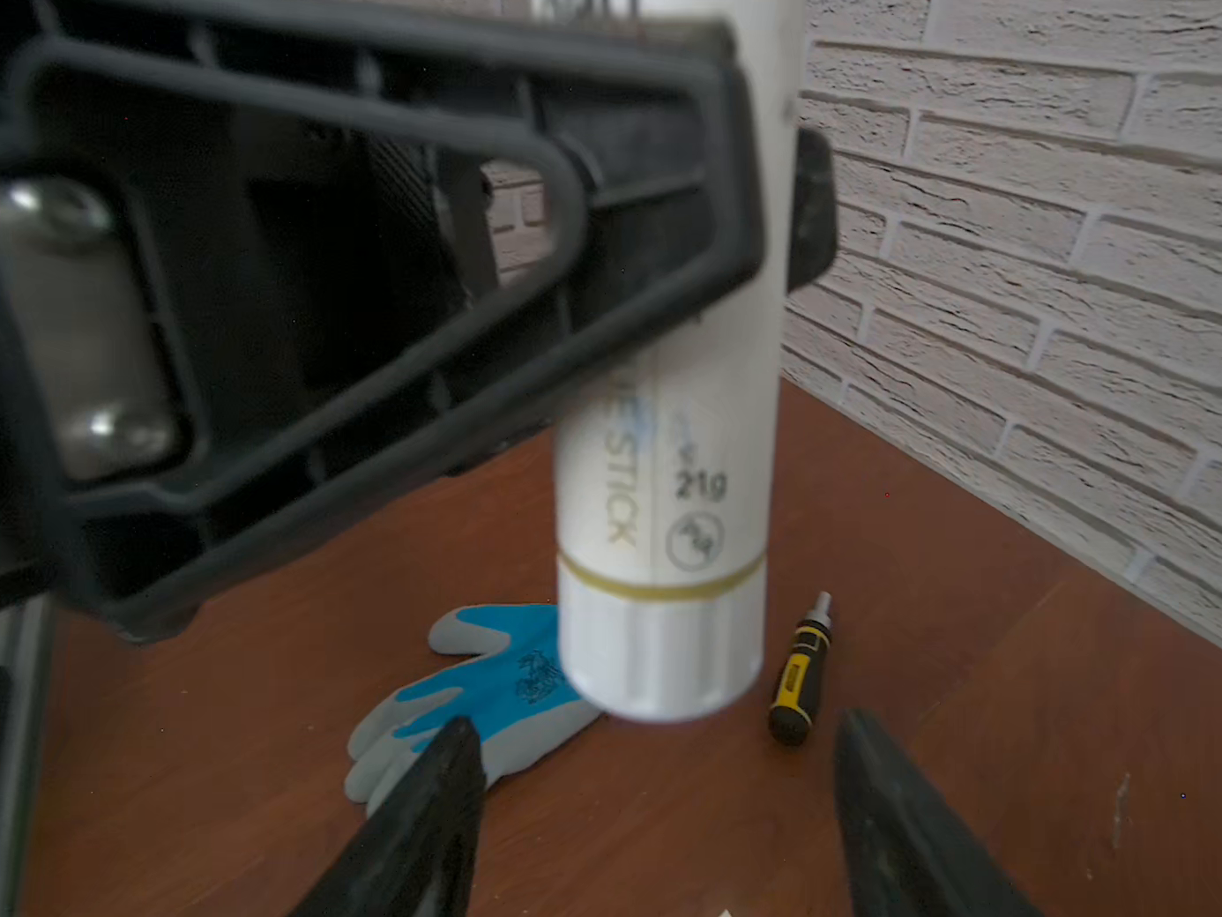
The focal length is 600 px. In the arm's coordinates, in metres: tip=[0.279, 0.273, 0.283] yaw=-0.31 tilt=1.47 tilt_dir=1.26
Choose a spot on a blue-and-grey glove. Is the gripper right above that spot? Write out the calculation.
Blue-and-grey glove: pixel (512, 691)
Going straight down, the gripper lands at: (649, 744)
Error right in the picture ≈ -0.086 m
Error up in the picture ≈ 0.181 m
Picture right, in the arm's axes = (cos(yaw), sin(yaw)) = (cos(-0.31), sin(-0.31)) = (0.952, -0.305)
Picture up, in the arm's axes = (-sin(yaw), cos(yaw)) = (0.305, 0.952)
Move = error right × picture right + error up × picture up = -0.086 × (0.952, -0.305) + 0.181 × (0.305, 0.952) = (-0.027, 0.199) m
Goal = tip + move = (0.279, 0.273) + (-0.027, 0.199) = (0.252, 0.472) m
Distance to move = √((-0.027)² + 0.199²) = 0.201 m
Lined up (within 0.02 m)? 0.201 ≥ 0.02, so no
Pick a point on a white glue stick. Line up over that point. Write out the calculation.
White glue stick: pixel (666, 442)
Going straight down, the gripper lands at: (649, 744)
Error right in the picture ≈ 0.001 m
Error up in the picture ≈ -0.008 m, after correcting for the viewing angle (in raw pixels, the point is above the landing spot)
Picture right, in the arm's axes = (cos(yaw), sin(yaw)) = (cos(-0.31), sin(-0.31)) = (0.952, -0.305)
Picture up, in the arm's axes = (-sin(yaw), cos(yaw)) = (0.305, 0.952)
Move = error right × picture right + error up × picture up = 0.001 × (0.952, -0.305) + (-0.008) × (0.305, 0.952) = (-0.001, -0.008) m
Goal = tip + move = (0.279, 0.273) + (-0.001, -0.008) = (0.278, 0.265) m
Distance to move = √((-0.001)² + (-0.008)²) = 0.008 m
Lined up already (within 0.02 m)? 0.008 < 0.02, so yes
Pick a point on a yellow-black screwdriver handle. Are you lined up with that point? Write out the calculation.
Yellow-black screwdriver handle: pixel (794, 706)
Going straight down, the gripper lands at: (649, 744)
Error right in the picture ≈ 0.091 m
Error up in the picture ≈ 0.164 m
Picture right, in the arm's axes = (cos(yaw), sin(yaw)) = (cos(-0.31), sin(-0.31)) = (0.952, -0.305)
Picture up, in the arm's axes = (-sin(yaw), cos(yaw)) = (0.305, 0.952)
Move = error right × picture right + error up × picture up = 0.091 × (0.952, -0.305) + 0.164 × (0.305, 0.952) = (0.137, 0.128) m
Goal = tip + move = (0.279, 0.273) + (0.137, 0.128) = (0.416, 0.401) m
Distance to move = √(0.137² + 0.128²) = 0.187 m
Lined up (within 0.02 m)? 0.187 ≥ 0.02, so no
